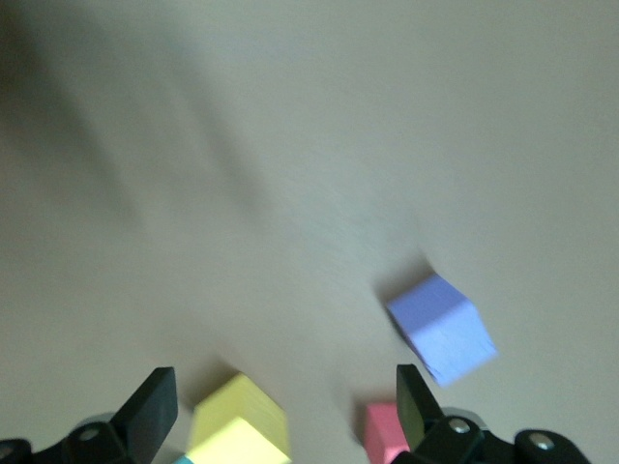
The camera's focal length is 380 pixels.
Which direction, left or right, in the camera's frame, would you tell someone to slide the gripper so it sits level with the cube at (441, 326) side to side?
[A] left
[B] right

B

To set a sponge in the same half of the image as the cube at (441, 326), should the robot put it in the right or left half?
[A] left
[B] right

B

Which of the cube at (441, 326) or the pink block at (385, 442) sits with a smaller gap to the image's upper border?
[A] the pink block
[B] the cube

B

